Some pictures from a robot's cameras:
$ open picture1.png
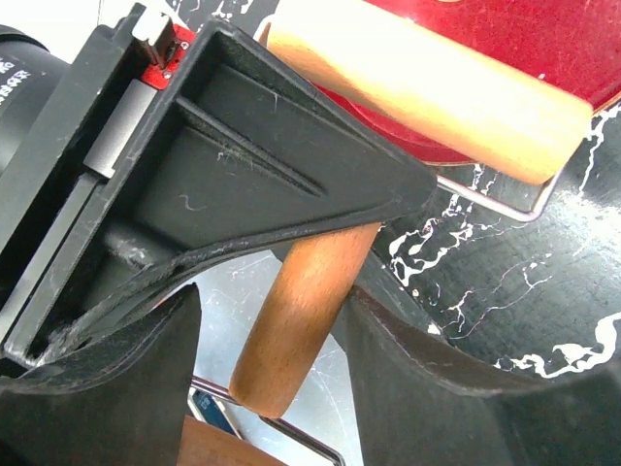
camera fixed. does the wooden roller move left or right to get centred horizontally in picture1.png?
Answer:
left
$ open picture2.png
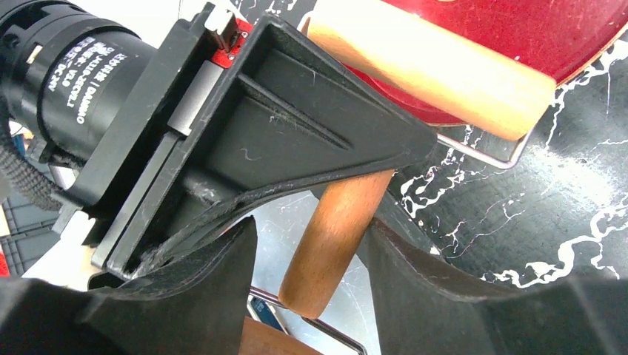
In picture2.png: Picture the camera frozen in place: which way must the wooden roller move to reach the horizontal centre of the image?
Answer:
left
